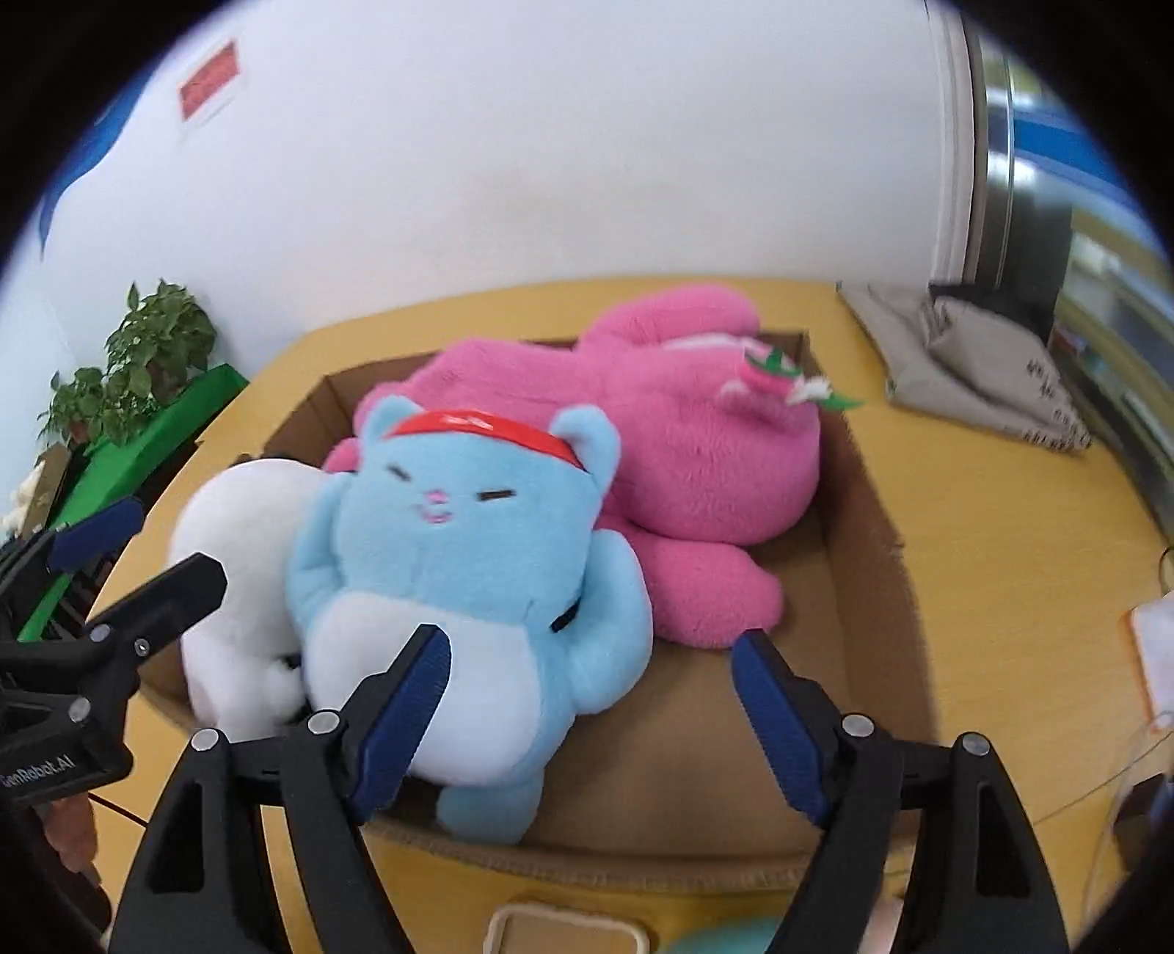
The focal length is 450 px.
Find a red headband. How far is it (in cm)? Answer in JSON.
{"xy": [434, 422], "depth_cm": 17.8}
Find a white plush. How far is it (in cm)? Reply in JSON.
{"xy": [246, 514], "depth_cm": 18.9}
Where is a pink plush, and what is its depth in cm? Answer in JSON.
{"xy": [719, 465], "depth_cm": 21.3}
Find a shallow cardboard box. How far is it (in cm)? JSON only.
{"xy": [662, 793], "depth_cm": 18.1}
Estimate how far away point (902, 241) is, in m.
0.54
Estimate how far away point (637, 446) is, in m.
0.23
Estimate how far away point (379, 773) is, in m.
0.07
